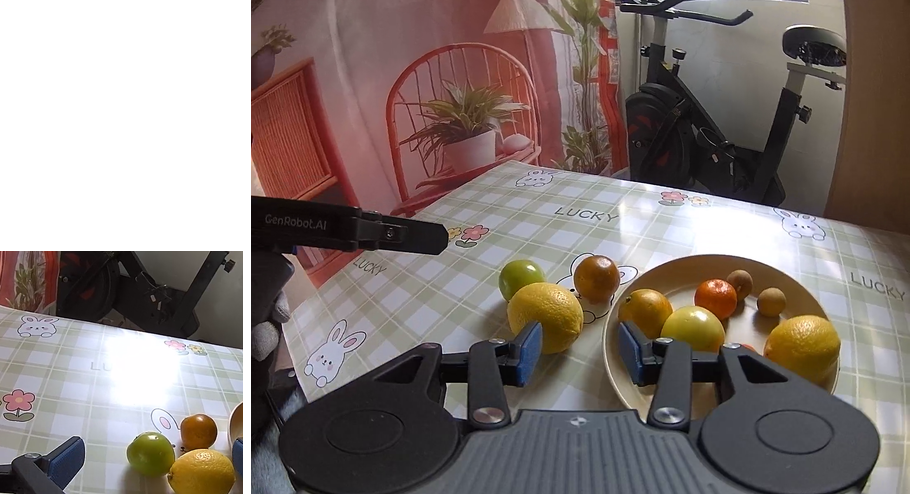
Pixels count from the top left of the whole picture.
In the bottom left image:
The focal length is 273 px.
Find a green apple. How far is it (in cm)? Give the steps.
Position in the image: (150, 453)
Opposite edges: (136, 471), (167, 438)
Span in the image = sqrt((167 - 136)^2 + (471 - 438)^2) = 45 px
Actual span ≈ 4.4 cm
Depth = focal length * actual span / span in the image = 273 * 4.4 / 45 = 26.7 cm
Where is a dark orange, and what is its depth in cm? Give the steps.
Position in the image: (198, 431)
Opposite edges: (180, 434), (217, 429)
Span in the image = sqrt((217 - 180)^2 + (434 - 429)^2) = 37 px
Actual span ≈ 4.2 cm
Depth = focal length * actual span / span in the image = 273 * 4.2 / 37 = 31.0 cm
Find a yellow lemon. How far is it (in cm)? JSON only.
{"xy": [202, 477], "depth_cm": 22.7}
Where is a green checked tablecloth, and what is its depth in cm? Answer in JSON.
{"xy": [17, 364], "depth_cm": 35.5}
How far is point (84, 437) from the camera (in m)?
0.289
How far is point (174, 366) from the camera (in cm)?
44.3
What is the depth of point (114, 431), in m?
0.308
